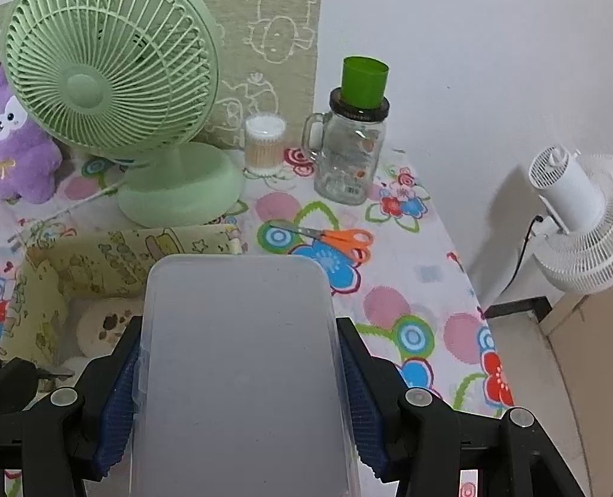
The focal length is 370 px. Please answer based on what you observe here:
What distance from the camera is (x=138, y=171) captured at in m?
0.467

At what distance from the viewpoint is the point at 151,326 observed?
0.095m

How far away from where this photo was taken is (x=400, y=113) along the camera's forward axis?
0.575 m

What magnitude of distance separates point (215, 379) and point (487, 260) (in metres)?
1.023

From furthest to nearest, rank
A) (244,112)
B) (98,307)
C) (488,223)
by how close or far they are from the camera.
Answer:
(488,223) > (244,112) > (98,307)

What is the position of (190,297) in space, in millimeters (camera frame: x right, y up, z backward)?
(-33, -14, -102)

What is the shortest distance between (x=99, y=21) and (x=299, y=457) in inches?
11.56

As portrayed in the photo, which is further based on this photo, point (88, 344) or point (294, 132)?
point (294, 132)

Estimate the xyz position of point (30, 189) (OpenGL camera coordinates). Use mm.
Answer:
(-394, 83, -418)

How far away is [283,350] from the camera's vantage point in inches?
3.86

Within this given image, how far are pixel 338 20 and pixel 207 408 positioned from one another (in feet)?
1.679

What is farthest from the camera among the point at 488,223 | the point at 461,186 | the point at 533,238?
the point at 488,223

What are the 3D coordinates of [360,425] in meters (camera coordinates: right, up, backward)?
(0.015, -0.044, -0.086)

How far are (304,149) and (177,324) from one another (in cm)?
51.5

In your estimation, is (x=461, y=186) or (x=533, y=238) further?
(x=461, y=186)

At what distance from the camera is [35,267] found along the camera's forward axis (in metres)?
0.269

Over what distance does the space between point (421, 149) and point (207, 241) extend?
47.3 centimetres

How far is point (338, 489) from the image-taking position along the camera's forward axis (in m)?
0.080

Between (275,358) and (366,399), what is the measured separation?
0.090ft

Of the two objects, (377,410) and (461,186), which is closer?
(377,410)

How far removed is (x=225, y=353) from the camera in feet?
0.311

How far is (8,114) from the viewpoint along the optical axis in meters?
0.356

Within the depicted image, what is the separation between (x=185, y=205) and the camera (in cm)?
44.3
